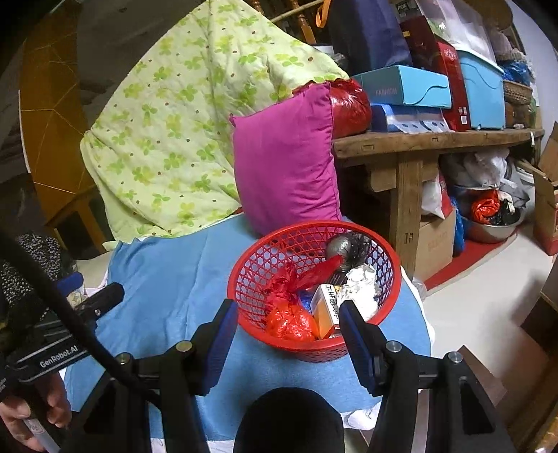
**Question:** If I'm looking through this camera, how far away is the bench at (427, 140)?
**Answer:** 45.9 cm

**Question:** Which is at less depth: the spot at (219, 76) or the red basket at (246, 279)?
**Answer:** the red basket at (246, 279)

**Question:** Estimate the distance between the camera and the spot at (202, 212).
**Answer:** 103.8 cm

